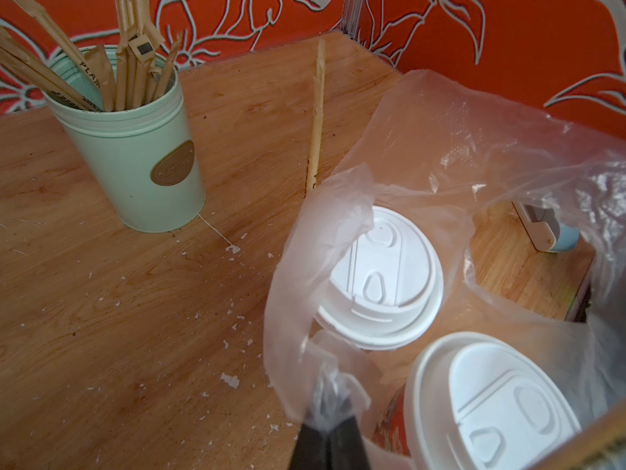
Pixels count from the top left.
Pick the nearer of the point at (47, 462) and the point at (460, 20).
=> point at (47, 462)
Give me the depth of the point at (255, 90). Use centimetres. Number only.
=> 55.3
Depth order question: does the point at (548, 75) come after the point at (78, 257) going away from the camera? True or false?
=> True
